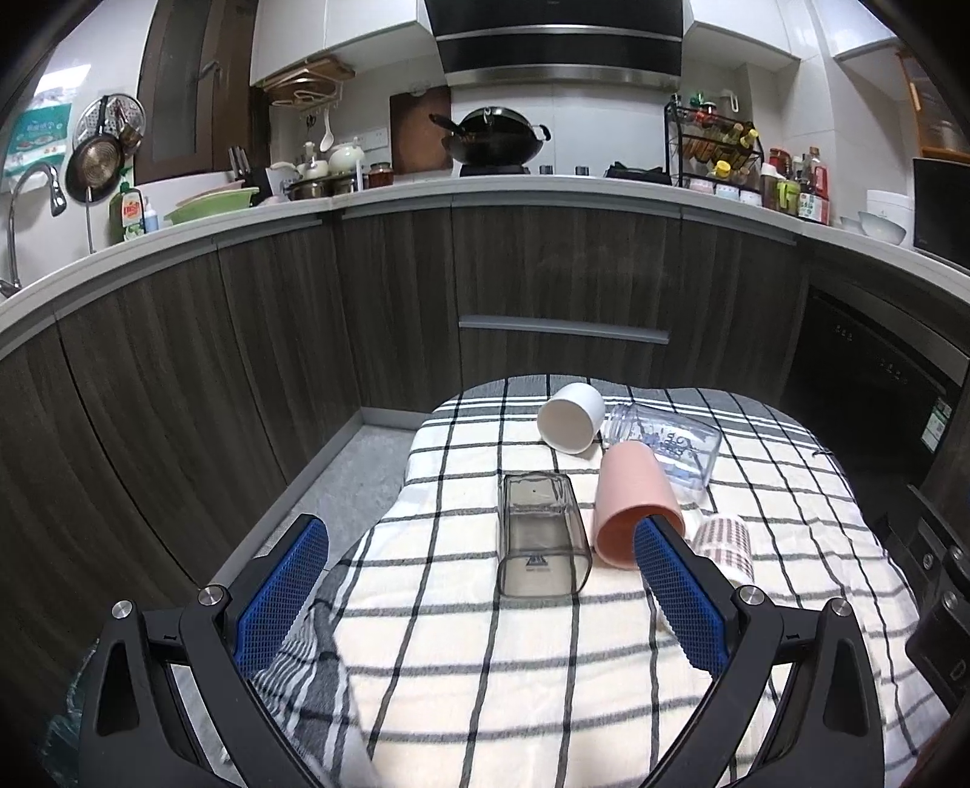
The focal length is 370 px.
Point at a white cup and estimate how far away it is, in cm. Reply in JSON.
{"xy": [570, 419], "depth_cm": 40.3}
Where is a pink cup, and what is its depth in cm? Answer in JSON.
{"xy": [635, 491], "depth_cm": 26.7}
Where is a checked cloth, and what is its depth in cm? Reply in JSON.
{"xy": [409, 677], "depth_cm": 20.5}
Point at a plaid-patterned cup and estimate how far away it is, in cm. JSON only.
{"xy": [722, 537], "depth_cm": 22.8}
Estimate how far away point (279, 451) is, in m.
0.915
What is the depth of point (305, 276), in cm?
92.2
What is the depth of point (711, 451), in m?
0.323
